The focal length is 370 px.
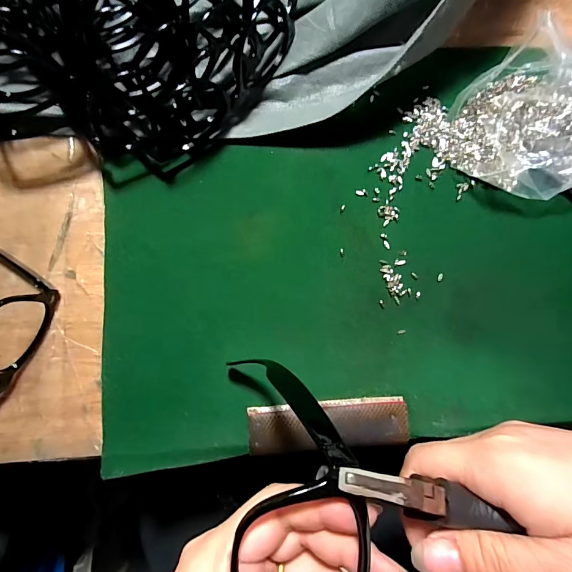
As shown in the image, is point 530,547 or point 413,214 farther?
point 413,214

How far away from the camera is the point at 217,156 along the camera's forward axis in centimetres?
29.9

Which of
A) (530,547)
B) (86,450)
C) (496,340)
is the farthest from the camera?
(496,340)

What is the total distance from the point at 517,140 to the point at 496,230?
2.87 inches

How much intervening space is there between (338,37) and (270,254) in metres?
0.169

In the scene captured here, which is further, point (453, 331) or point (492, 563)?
point (453, 331)

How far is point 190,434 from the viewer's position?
0.892 ft

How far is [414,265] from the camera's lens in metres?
0.295

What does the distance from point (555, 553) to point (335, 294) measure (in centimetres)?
19.4

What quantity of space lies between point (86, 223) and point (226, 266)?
0.376ft

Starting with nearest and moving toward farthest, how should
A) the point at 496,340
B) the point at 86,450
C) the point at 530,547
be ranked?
1. the point at 530,547
2. the point at 86,450
3. the point at 496,340

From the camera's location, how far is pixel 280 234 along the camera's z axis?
29.1 cm

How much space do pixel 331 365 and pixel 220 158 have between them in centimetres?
18.6

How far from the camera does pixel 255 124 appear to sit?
0.297m

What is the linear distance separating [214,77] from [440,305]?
24.9 cm

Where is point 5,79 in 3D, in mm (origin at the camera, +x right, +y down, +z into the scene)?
(-213, -157, 282)

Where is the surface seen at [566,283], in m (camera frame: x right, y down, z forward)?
(0.227, -0.002, 0.301)

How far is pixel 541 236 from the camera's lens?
0.298m

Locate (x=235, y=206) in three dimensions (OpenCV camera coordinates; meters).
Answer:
(-0.040, -0.063, 0.291)

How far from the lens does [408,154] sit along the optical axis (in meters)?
0.303

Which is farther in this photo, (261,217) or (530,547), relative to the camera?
(261,217)

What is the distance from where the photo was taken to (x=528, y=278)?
0.301 m

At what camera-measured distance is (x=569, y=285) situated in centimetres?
30.2
